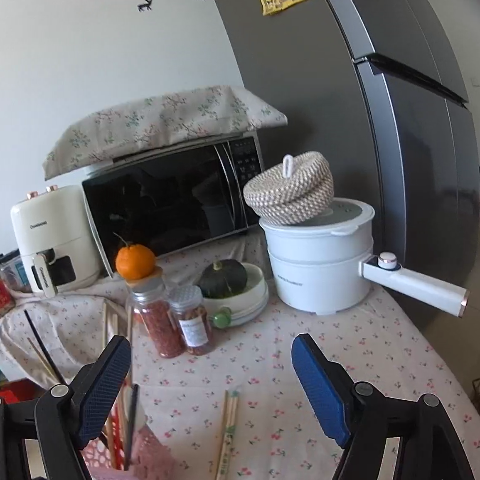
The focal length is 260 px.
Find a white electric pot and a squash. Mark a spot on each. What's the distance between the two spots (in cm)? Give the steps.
White electric pot: at (325, 264), depth ≈ 40.4 cm
Squash: at (135, 260), depth ≈ 48.6 cm
Difference in the image plane ≈ 34.0 cm
Depth difference = 48.6 − 40.4 = 8.2 cm
Straight-line distance = √(difference in the image plane² + depth difference²) = √(34.0² + 8.2²) = 35.0 cm
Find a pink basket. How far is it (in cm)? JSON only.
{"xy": [147, 478], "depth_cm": 19.1}
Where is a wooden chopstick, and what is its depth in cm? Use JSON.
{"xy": [216, 465], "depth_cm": 24.6}
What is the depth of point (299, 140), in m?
0.663
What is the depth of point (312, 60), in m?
0.455
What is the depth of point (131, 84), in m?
0.716
